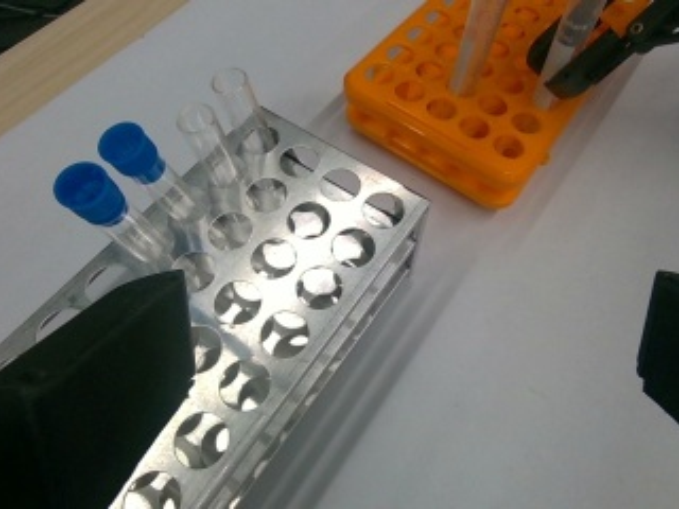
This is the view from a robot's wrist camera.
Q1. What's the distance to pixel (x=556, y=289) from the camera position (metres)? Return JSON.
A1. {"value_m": 0.264}

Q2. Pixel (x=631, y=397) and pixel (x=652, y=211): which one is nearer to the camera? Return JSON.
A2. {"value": "pixel (x=631, y=397)"}

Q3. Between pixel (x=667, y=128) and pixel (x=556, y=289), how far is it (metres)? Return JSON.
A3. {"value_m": 0.168}

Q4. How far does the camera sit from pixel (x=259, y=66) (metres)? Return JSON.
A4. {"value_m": 0.349}

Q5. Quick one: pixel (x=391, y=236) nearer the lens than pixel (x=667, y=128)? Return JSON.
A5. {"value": true}

